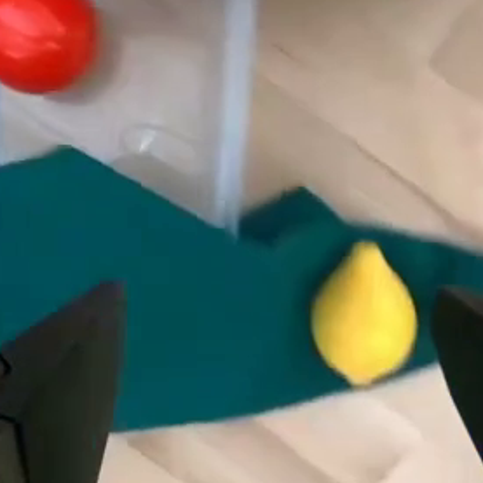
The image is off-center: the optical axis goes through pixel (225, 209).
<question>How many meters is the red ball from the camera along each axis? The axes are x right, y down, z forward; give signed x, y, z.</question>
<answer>(-0.077, -0.073, 0.227)</answer>
